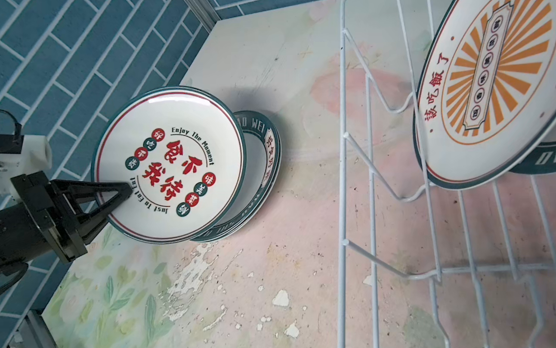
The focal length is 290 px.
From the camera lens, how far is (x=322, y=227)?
33.0cm

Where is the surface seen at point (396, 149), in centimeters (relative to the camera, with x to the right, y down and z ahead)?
(13.5, -2.4, 33.0)

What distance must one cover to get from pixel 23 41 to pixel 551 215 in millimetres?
774

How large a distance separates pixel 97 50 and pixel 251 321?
599mm

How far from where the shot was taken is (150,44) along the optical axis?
71.3 centimetres

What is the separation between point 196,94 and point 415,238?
0.306m

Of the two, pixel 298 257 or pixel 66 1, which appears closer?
pixel 298 257

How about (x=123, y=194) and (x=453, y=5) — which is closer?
(x=453, y=5)

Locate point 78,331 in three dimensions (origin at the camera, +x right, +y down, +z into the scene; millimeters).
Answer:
(-333, 248, 473)

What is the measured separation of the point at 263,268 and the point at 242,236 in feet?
0.193

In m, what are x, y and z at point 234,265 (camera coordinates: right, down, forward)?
(-0.056, 0.113, 0.370)

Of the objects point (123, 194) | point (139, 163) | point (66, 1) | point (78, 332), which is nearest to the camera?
point (123, 194)

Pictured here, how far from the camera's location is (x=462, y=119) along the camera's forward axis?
0.251 meters

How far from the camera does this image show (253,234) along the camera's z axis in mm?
378

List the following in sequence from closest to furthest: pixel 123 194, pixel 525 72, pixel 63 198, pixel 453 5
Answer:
pixel 525 72 < pixel 453 5 < pixel 63 198 < pixel 123 194

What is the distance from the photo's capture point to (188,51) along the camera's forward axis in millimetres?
781

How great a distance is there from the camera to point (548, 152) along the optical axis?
20.3cm

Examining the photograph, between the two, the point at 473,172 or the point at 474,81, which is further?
the point at 474,81

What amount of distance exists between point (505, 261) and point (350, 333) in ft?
0.473

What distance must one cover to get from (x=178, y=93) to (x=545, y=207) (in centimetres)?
40.4

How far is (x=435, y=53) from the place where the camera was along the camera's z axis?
0.298 m

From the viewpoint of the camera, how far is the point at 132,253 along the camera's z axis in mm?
497

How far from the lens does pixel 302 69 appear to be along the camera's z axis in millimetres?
492
